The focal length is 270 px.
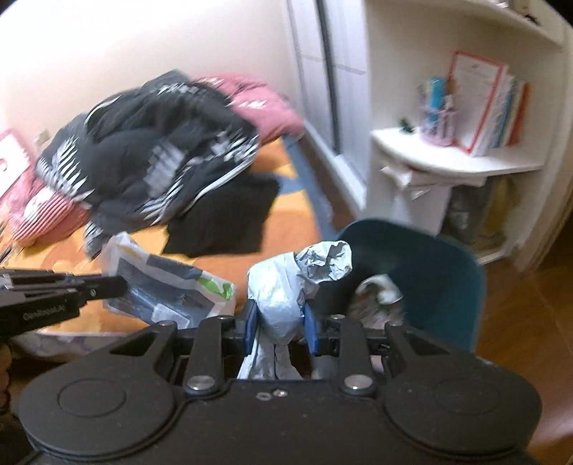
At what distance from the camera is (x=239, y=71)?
1420 mm

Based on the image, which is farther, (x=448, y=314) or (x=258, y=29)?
(x=258, y=29)

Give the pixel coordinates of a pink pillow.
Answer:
(265,104)

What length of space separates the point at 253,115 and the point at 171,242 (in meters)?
0.46

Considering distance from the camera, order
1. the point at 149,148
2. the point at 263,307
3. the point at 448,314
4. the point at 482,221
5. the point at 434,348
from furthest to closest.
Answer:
the point at 482,221, the point at 149,148, the point at 448,314, the point at 263,307, the point at 434,348

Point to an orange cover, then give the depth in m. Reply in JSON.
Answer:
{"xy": [290, 223], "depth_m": 0.505}

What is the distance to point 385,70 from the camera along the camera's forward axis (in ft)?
1.87

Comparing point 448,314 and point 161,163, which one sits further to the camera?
point 161,163

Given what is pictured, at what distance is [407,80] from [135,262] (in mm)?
776

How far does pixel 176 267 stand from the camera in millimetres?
193

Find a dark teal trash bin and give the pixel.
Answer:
(441, 286)

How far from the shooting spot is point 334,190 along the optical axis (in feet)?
4.10

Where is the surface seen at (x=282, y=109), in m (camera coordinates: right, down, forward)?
(-0.004, -0.474, 0.844)

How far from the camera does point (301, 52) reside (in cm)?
126.1

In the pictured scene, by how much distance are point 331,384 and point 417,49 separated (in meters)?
0.82

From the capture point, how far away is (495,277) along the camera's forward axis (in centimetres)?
76.5

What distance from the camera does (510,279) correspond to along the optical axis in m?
0.74

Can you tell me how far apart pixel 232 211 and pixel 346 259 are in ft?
1.28

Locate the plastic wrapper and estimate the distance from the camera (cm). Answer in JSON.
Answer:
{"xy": [161, 286], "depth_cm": 19.7}

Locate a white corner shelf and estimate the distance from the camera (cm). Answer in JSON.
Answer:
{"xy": [455, 161], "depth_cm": 54.6}

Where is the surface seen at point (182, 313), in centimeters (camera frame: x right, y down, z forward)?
(-8.4, 5.6, 20.6)

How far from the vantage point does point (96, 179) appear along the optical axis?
1.904 ft
